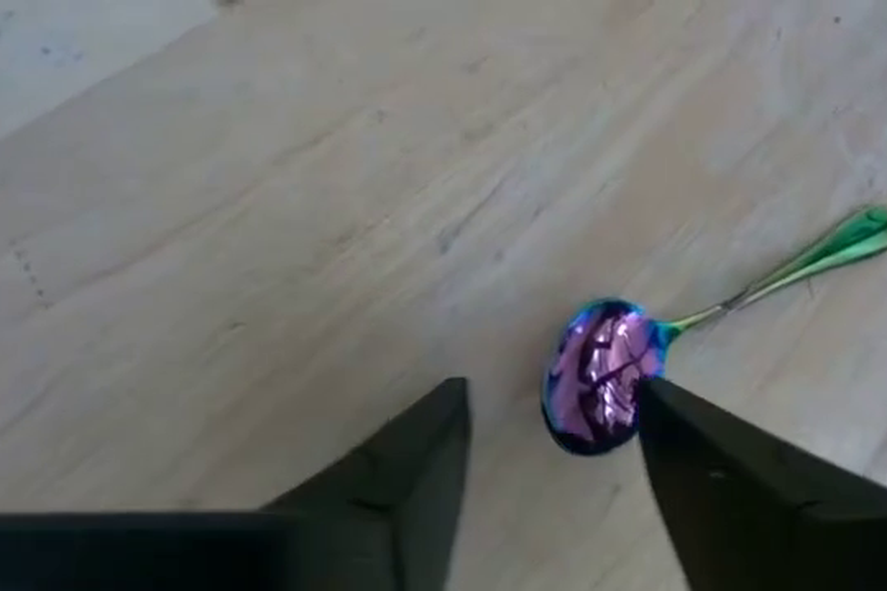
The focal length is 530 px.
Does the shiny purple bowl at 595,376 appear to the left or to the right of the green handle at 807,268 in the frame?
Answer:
left
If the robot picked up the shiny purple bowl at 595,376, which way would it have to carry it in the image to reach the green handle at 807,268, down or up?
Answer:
up
